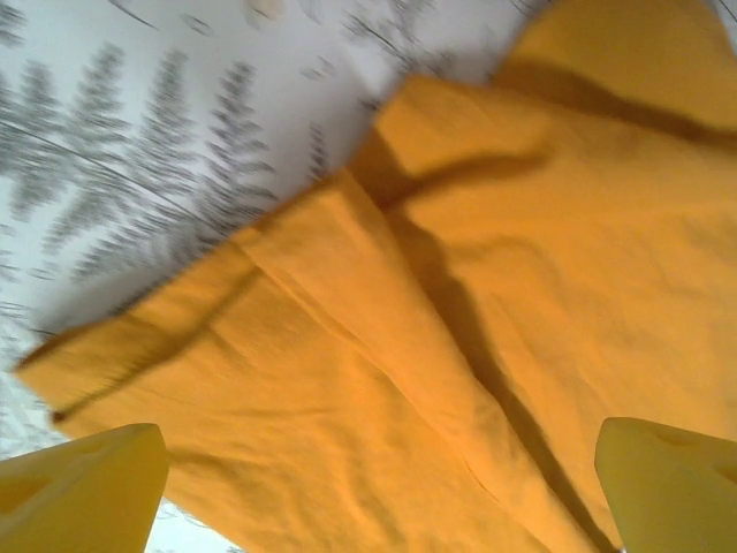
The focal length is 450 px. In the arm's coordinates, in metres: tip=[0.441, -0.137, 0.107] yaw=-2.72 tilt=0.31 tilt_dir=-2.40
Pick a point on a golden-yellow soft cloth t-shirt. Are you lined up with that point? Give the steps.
Golden-yellow soft cloth t-shirt: pixel (389, 369)
Spot straight below the gripper: (325, 321)
Offset right in the picture ≈ 0.024 m
Offset up in the picture ≈ -0.025 m
Picture right, in the arm's axes = (cos(yaw), sin(yaw)) = (cos(-2.72), sin(-2.72)) = (-0.912, -0.409)
Picture up, in the arm's axes = (-sin(yaw), cos(yaw)) = (0.409, -0.912)
Move = offset right × picture right + offset up × picture up = 0.024 × (-0.912, -0.409) + (-0.025) × (0.409, -0.912) = (-0.032, 0.013) m
Target = tip + move = (0.441, -0.137) + (-0.032, 0.013) = (0.409, -0.124) m
Distance to move = √((-0.032)² + 0.013²) = 0.035 m
Lined up (within 0.02 m)? 0.035 ≥ 0.02, so no
